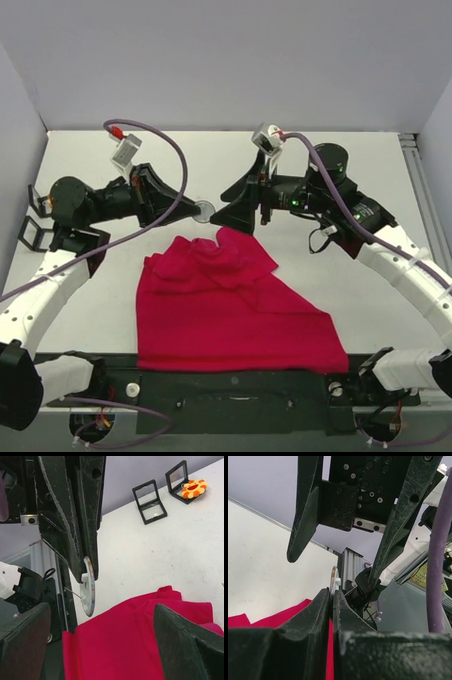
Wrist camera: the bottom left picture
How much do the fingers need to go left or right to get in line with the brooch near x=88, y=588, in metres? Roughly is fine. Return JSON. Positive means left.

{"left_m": 0.01}

